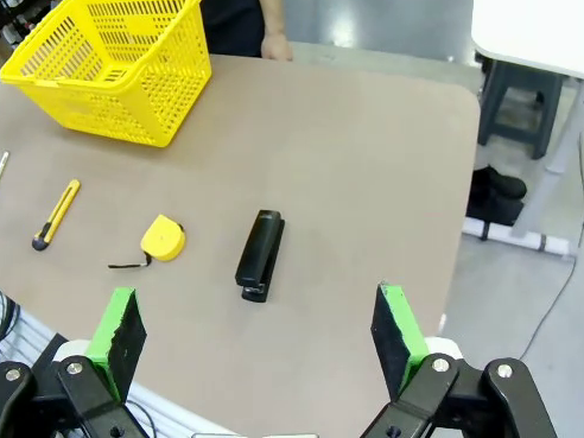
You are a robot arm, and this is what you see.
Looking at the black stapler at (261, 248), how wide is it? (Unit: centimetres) I'd say 4.2 cm.
